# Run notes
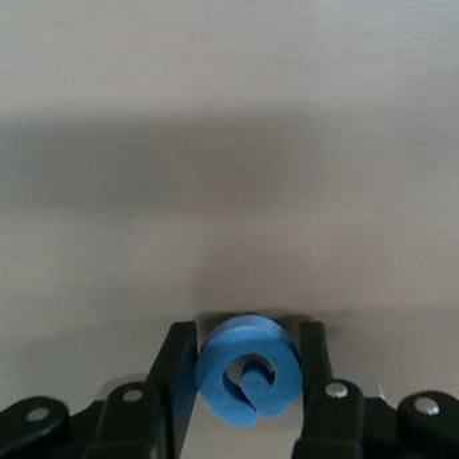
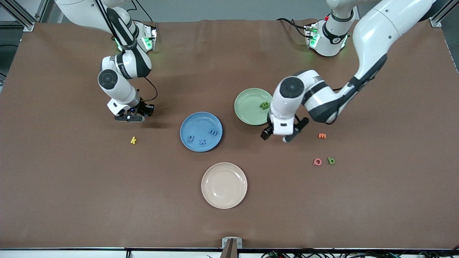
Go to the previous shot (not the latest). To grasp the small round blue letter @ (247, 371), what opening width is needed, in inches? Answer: The small round blue letter @ (247, 371): about 1.2 in.
